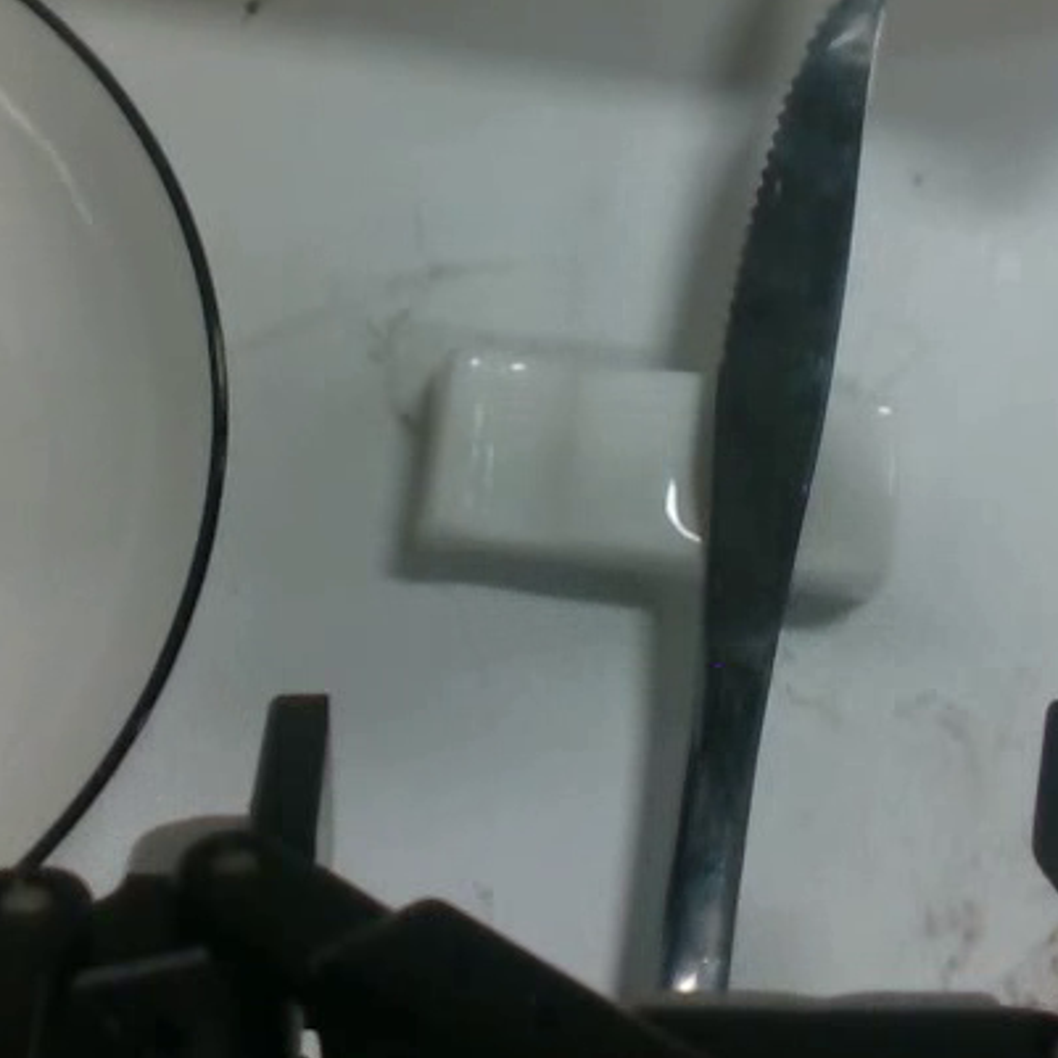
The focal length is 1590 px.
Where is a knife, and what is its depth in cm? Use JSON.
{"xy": [779, 349], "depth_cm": 26.1}
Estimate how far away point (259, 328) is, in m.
0.278
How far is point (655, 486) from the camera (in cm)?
25.6
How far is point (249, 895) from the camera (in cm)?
12.2
